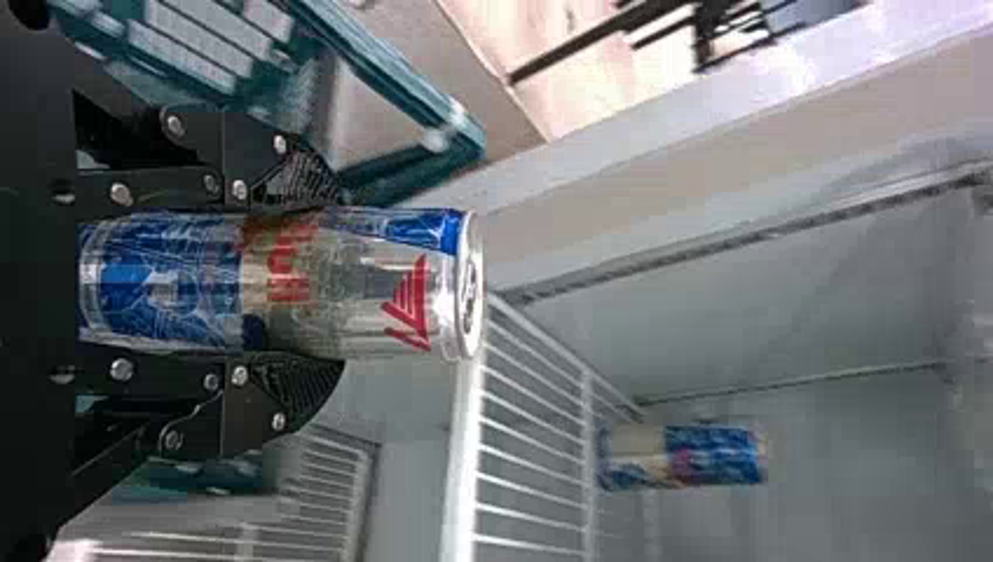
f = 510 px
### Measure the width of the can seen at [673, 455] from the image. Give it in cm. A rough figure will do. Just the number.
5

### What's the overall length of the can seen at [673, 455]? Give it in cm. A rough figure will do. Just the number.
13

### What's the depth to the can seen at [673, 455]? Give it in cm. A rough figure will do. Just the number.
40

